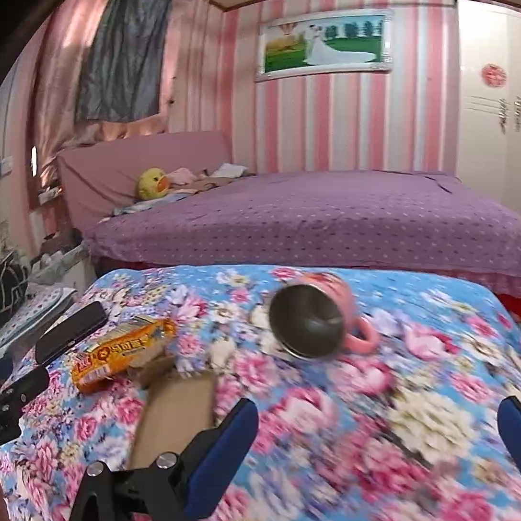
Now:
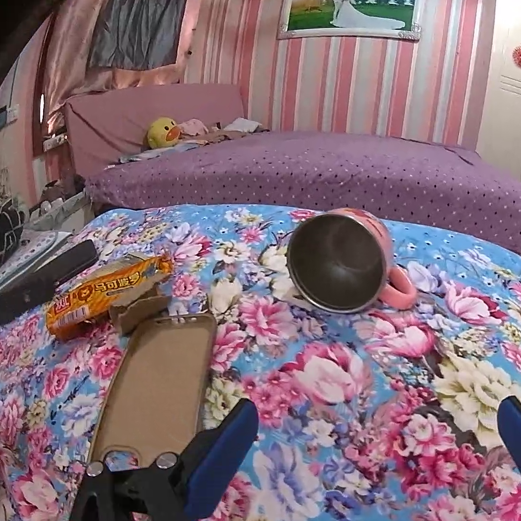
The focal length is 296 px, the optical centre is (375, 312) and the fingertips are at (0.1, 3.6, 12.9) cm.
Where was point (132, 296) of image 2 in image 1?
[145, 357]
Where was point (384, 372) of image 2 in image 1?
[348, 407]
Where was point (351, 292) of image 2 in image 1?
[320, 344]
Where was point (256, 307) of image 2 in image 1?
[247, 361]
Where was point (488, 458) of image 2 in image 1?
[433, 471]
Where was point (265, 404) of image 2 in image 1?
[257, 437]
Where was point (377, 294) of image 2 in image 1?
[341, 344]
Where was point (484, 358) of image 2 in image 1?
[433, 389]
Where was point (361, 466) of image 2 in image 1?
[330, 480]
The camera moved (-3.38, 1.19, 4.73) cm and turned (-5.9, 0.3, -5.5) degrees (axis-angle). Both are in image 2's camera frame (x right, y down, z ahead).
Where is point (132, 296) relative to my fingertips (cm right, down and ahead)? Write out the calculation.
Match in image 1: (145, 357)
Lens distortion: too large to triangulate
Depth by eye ≈ 16.4 cm
Right of the camera ≈ -18.1 cm
Down from the camera ≈ -1.2 cm
From the fingertips = (right, down, depth) - fingertips = (-18.1, -1.2, 16.4) - (0.1, 3.6, 12.9) = (-18.2, -4.8, 3.5) cm
Would the fingertips close on that exact spot? no
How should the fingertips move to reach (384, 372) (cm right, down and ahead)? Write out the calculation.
Match in image 1: (348, 407)
Lens distortion: small
Without the rotation = (348, 407) rotated by (5.9, -0.3, 5.5) degrees = (340, 371)
Shift in x = 340 - 384 = -44 px
Pixels from centre = 340 - 375 = -35 px
Depth = (focal length × move right - pixels from centre × move ahead) / shift = (296 × (-3.38) - (-35) × 4.73) / (-44) = (-1000.48 - (-165.55)) / (-44) = -834.93 / (-44) = 19.0 cm
Right of the camera = (x - centre x) × depth / focal length = (384 - 375) × 19.0 / 296 = 0.6 cm
Down from the camera = (y - centre y) × depth / focal length = (372 - 312) × 19.0 / 296 = 3.9 cm
From the fingertips = (right, down, depth) - fingertips = (0.6, 3.9, 19.0) - (0.1, 3.6, 12.9) = (0.5, 0.3, 6.1) cm
Would the fingertips close on that exact spot? no
